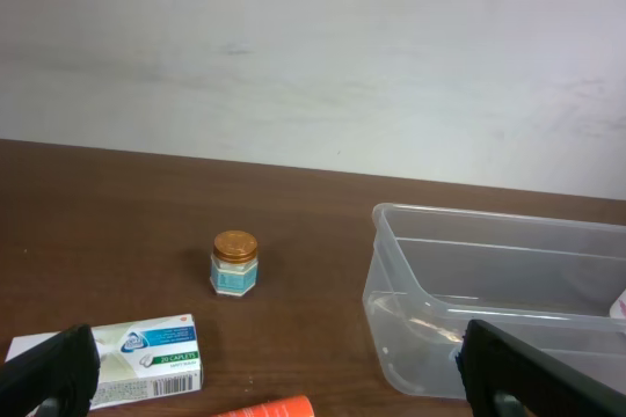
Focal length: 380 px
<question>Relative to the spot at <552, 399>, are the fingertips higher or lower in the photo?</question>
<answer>higher</answer>
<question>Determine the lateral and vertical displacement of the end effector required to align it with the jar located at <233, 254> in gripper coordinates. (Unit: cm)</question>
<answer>4.3 cm to the left, 10.9 cm down</answer>
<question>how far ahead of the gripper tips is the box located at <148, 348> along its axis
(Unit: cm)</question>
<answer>12.1 cm</answer>
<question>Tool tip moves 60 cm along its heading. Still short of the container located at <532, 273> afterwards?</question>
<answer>no</answer>
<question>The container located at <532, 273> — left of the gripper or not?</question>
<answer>no</answer>
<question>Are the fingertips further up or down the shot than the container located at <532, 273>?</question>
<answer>down</answer>
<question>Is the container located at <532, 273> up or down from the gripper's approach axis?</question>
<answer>down</answer>
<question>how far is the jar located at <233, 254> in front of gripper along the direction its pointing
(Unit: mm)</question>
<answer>209 mm</answer>
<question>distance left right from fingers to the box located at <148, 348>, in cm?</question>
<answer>9.3 cm to the left</answer>
